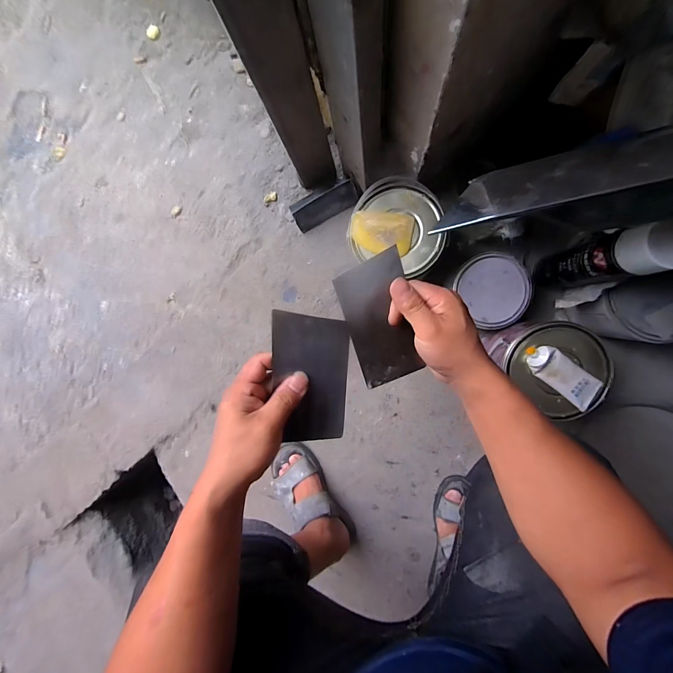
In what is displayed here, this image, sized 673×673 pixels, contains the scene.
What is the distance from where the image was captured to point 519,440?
11.39 inches

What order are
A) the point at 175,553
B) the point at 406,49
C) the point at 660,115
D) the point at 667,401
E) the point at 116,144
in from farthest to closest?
the point at 116,144 → the point at 667,401 → the point at 660,115 → the point at 406,49 → the point at 175,553

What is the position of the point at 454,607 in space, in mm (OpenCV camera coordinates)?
(140, 322, 382)

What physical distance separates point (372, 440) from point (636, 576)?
0.492 m

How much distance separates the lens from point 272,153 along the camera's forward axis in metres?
0.740

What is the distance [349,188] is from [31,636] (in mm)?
1370

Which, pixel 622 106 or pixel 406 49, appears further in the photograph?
pixel 622 106

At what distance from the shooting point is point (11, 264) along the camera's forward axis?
942 mm

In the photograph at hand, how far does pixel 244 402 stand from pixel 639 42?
1.785 ft

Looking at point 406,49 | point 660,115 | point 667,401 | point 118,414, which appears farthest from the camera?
point 118,414

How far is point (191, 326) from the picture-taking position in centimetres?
75.2

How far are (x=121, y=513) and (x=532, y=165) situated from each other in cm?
112.6

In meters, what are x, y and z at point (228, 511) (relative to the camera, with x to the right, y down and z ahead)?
(-0.094, 0.151, 0.277)

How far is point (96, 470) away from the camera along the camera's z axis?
2.586ft

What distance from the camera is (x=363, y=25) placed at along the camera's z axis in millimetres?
309

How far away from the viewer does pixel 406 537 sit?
0.703 meters

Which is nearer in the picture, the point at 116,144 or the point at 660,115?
the point at 660,115

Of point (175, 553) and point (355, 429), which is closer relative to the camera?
point (175, 553)

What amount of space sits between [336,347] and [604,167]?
0.295 m

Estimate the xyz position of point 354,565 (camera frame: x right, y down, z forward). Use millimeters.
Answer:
(40, 519, 728)

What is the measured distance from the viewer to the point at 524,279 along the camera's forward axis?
567 mm

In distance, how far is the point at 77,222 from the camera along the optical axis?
2.912 ft

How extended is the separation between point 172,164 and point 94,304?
16.11 inches
